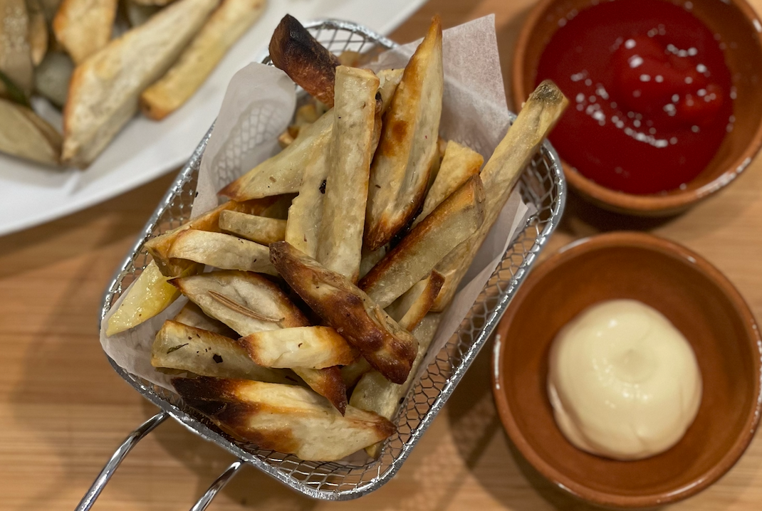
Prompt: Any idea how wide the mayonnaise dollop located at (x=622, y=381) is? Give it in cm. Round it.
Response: 5 cm

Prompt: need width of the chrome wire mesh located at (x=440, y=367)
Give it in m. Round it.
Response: 0.11 m

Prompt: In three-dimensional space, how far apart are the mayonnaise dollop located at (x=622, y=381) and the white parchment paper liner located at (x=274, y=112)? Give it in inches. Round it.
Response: 5 in

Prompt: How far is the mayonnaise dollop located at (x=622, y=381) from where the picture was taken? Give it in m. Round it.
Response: 0.31 m

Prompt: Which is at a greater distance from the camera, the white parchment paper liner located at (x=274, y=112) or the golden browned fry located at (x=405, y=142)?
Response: the white parchment paper liner

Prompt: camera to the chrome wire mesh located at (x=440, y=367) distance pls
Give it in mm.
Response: 306 mm

